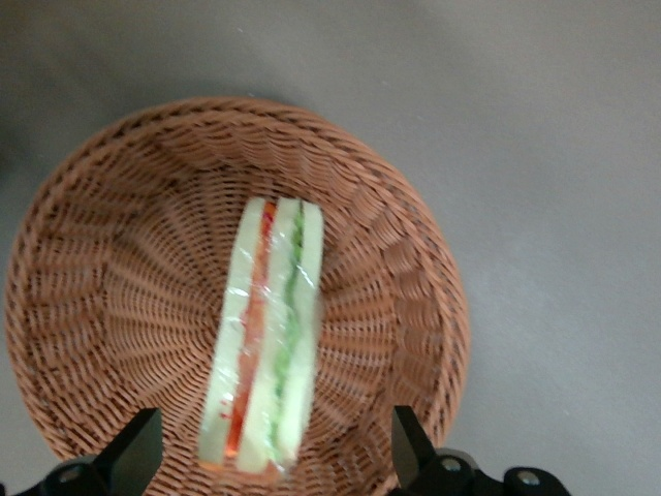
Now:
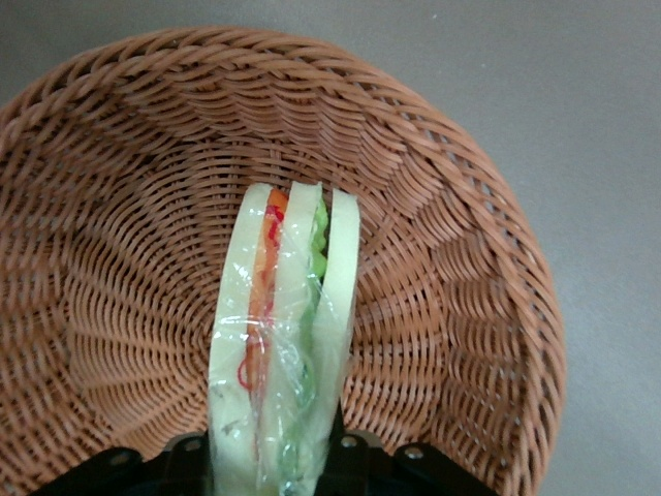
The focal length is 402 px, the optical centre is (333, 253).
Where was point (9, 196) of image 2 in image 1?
[73, 211]
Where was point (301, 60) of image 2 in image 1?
[287, 121]
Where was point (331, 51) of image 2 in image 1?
[308, 115]
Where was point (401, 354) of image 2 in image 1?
[361, 329]
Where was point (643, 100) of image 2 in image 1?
[532, 145]
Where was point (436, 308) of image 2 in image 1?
[387, 294]
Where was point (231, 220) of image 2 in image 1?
[235, 227]
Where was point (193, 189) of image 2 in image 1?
[207, 205]
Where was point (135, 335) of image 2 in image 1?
[160, 316]
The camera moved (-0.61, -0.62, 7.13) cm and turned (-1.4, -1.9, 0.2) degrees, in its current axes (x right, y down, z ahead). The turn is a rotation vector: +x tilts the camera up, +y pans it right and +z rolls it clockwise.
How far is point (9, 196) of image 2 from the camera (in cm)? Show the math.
In image 1: (73, 211)
Lens distortion: small
Without the rotation = (73, 211) rotated by (1.4, 1.9, -0.2) degrees = (91, 203)
Disparity in x = 91 - 9 = 82 px
Pixels from centre = 91 - 333 = -242 px
Depth = (focal length × move right - pixels from centre × move ahead) / disparity = (402 × (-0.61) - (-242) × 7.13) / 82 = (-245.22 - (-1725.46)) / 82 = 1480.24 / 82 = 18.1 cm
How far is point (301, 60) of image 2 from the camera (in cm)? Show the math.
In image 1: (287, 121)
Lens distortion: small
Without the rotation = (287, 121) rotated by (1.4, 1.9, -0.2) degrees = (300, 111)
Disparity in y = 111 - 60 = 51 px
Pixels from centre = 111 - 253 = -142 px
Depth = (focal length × move down - pixels from centre × move ahead) / disparity = (402 × (-0.62) - (-142) × 7.13) / 51 = (-249.24 - (-1012.46)) / 51 = 763.22 / 51 = 15.0 cm
